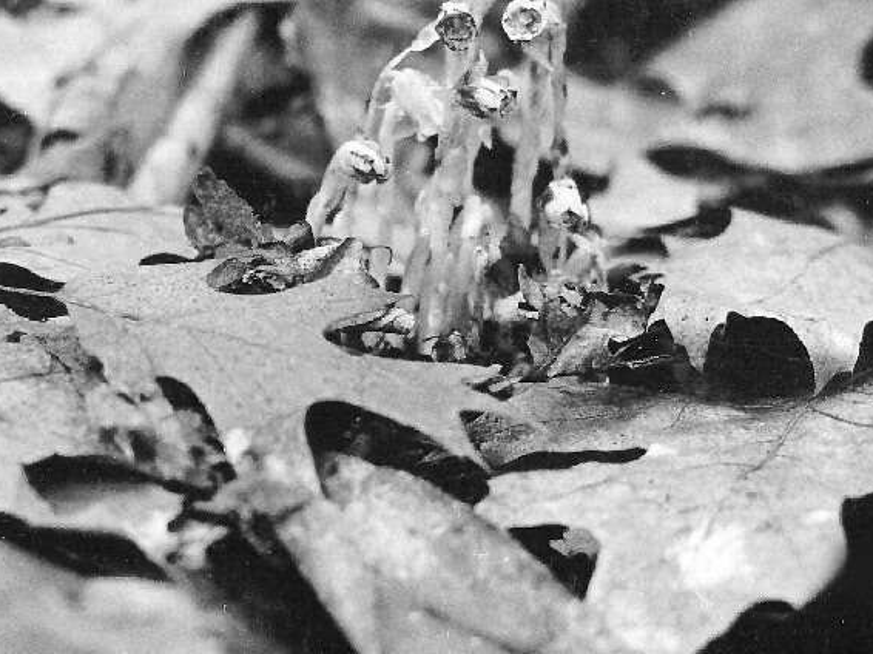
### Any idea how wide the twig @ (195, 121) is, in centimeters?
Approx. 1.2cm

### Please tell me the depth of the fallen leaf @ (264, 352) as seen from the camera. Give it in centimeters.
Approx. 31.7cm

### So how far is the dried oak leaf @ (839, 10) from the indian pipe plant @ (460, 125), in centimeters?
Approx. 15.3cm

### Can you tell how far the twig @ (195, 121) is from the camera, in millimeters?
Approx. 458mm

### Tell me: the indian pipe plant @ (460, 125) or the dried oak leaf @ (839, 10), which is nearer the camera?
The indian pipe plant

